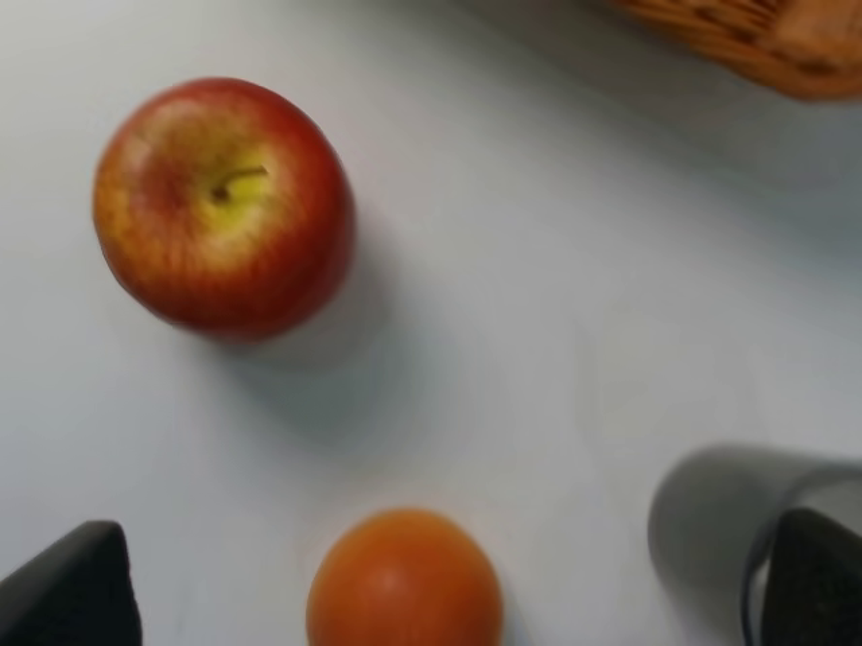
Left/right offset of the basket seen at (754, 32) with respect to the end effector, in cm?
right by 11.1

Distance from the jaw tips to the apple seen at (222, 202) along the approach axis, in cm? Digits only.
13.6

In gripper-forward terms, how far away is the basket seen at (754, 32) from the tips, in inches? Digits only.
7.5

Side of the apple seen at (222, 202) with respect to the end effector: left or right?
left

